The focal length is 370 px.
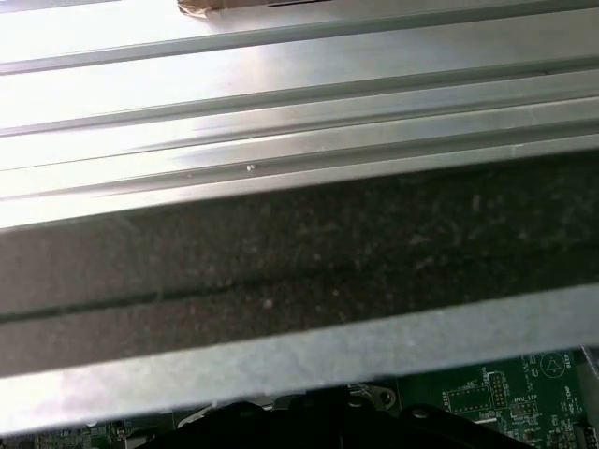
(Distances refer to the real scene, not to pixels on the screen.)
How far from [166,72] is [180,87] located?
13 millimetres

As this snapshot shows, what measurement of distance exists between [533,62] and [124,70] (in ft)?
0.807

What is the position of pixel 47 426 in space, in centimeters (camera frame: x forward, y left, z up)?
(3.3, 2.2, -1.8)

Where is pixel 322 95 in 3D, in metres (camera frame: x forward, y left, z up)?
(0.219, -0.014, 0.079)

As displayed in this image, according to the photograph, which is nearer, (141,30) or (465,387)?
(465,387)

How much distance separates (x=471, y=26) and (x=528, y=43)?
0.119 ft

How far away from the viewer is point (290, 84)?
218mm

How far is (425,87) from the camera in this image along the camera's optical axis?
0.221 meters

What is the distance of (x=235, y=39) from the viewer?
0.720ft

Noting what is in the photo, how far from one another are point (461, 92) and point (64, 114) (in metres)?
0.236

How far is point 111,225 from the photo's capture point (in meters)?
0.033

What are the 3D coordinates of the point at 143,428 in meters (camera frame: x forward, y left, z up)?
(0.172, 0.072, -0.093)

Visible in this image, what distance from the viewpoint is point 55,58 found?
0.713 ft

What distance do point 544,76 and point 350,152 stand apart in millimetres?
128

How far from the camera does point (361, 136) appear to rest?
218mm

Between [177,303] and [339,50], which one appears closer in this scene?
[177,303]

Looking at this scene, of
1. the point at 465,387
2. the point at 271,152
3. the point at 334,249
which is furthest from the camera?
the point at 271,152

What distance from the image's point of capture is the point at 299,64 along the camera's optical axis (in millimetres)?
220

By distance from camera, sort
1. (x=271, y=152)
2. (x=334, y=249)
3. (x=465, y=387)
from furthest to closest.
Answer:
(x=271, y=152)
(x=465, y=387)
(x=334, y=249)

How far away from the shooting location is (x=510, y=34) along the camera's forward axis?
8.81 inches

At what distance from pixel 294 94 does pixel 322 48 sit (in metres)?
0.033

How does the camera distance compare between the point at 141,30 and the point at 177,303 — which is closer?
the point at 177,303

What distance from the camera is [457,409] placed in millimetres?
176
